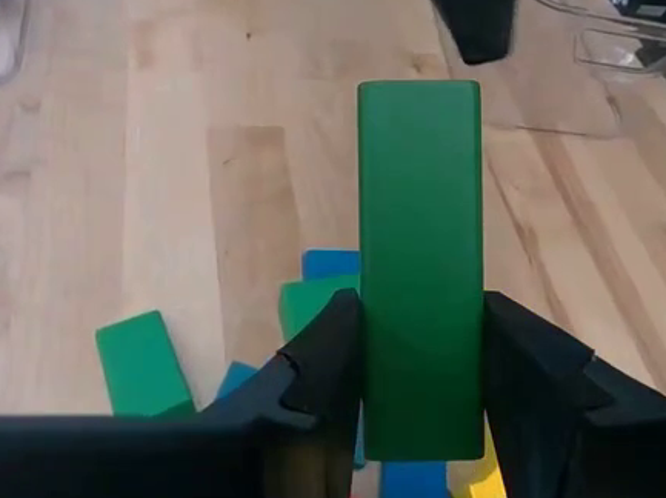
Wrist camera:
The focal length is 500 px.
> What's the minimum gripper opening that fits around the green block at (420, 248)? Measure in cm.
2 centimetres
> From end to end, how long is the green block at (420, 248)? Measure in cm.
7 centimetres
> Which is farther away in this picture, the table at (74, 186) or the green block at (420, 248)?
the table
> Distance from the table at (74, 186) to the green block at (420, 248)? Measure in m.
0.25 metres
